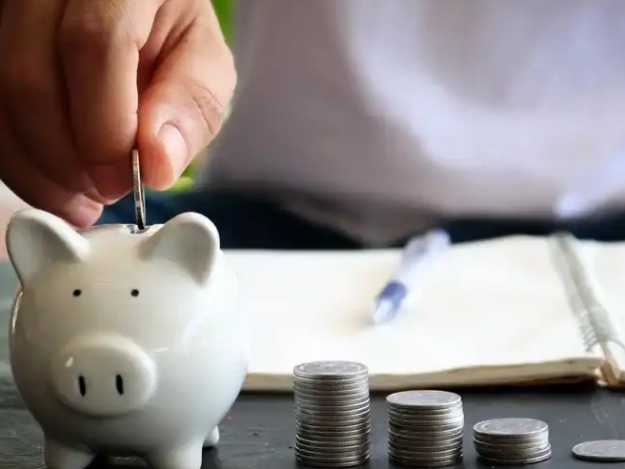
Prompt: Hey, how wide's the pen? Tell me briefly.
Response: The width of the pen is 1.1 centimetres.

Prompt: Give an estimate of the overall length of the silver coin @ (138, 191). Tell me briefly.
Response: Physically, the silver coin @ (138, 191) is about 2.4 centimetres in length.

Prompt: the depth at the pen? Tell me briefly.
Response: Looking through the camera, the pen is about 66.1 centimetres away.

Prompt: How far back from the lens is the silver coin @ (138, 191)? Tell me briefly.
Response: Measured from the camera, the silver coin @ (138, 191) is 50.2 centimetres away.

